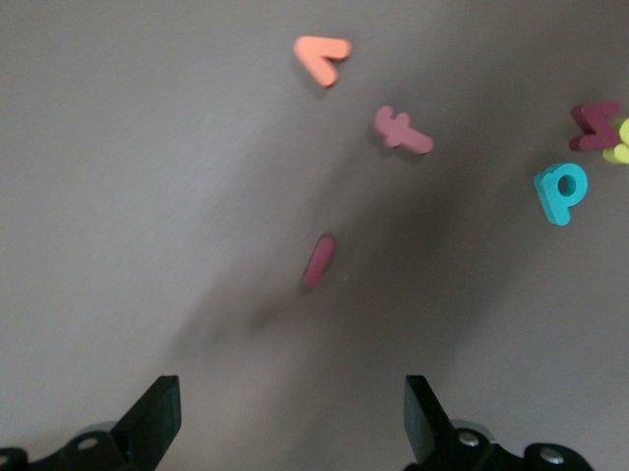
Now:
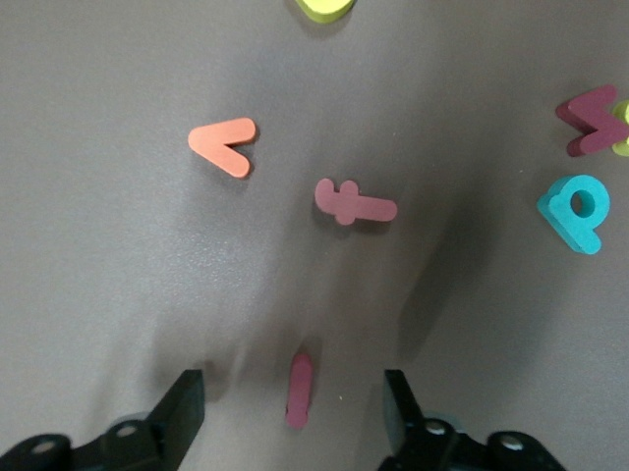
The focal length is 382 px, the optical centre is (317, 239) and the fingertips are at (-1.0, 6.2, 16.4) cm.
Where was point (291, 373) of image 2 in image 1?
[317, 244]
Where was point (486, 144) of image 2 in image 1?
[511, 119]
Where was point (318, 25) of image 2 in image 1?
out of view
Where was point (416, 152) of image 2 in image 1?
[458, 107]
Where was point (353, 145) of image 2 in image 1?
[413, 87]
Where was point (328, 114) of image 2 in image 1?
[403, 56]
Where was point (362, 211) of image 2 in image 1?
[406, 139]
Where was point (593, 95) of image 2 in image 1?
[602, 106]
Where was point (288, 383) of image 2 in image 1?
[312, 251]
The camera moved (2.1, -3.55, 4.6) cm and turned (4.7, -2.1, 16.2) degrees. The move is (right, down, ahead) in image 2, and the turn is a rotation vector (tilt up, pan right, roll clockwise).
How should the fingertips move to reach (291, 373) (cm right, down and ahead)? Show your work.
In image 1: (317, 244)
Lens distortion: small
With the camera's turn undone = (317, 244) rotated by (-4.7, 2.1, -16.2) degrees = (337, 273)
Disparity in y = 273 - 373 = -100 px
Pixels from centre = 273 - 239 = 34 px
Depth = (focal length · move down - pixels from centre · move ahead) / disparity = (382 · (-3.55) - 34 · 4.6) / (-100) = (-1356.1 - 156.4) / (-100) = -1512.5 / (-100) = 15.1 cm
Right of the camera = (x - centre x) · depth / focal length = (291 - 317) · 15.1 / 382 = -1.0 cm
Down from the camera = (y - centre y) · depth / focal length = (373 - 239) · 15.1 / 382 = 5.3 cm
Offset = (right, down, depth) - fingertips = (-1.0, 5.3, 15.1) - (-1.0, 6.2, 16.4) = (0.0, -0.9, -1.3) cm
Between the fingers? yes
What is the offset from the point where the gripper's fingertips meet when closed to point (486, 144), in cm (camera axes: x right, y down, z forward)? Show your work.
In image 1: (511, 119)
Lens distortion: small
With the camera's turn undone = (511, 119) rotated by (-4.7, 2.1, -16.2) degrees = (486, 100)
Disparity in y = 100 - 144 = -44 px
Pixels from centre = 100 - 239 = -139 px
Depth = (focal length · move down - pixels from centre · move ahead) / disparity = (382 · (-3.55) - (-139) · 4.6) / (-44) = (-1356.1 - (-639.4)) / (-44) = -716.7 / (-44) = 16.3 cm
Right of the camera = (x - centre x) · depth / focal length = (486 - 317) · 16.3 / 382 = 7.2 cm
Down from the camera = (y - centre y) · depth / focal length = (144 - 239) · 16.3 / 382 = -4.1 cm
Offset = (right, down, depth) - fingertips = (7.2, -4.1, 16.3) - (-1.0, 6.2, 16.4) = (8.2, -10.3, -0.1) cm
Between the fingers? no
